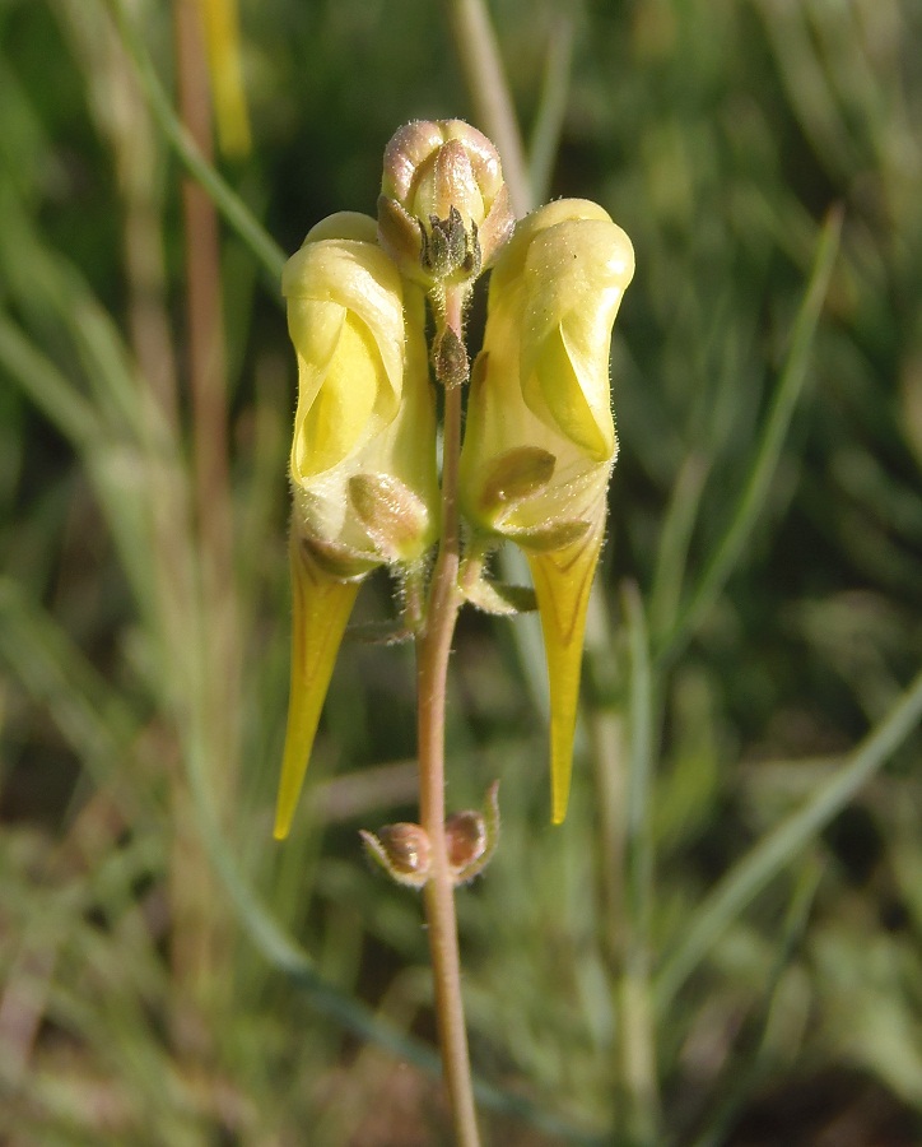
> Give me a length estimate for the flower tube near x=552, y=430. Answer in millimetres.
26 millimeters
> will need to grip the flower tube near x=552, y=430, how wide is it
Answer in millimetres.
6 millimeters
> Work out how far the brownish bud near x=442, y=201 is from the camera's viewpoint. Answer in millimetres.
76 millimeters
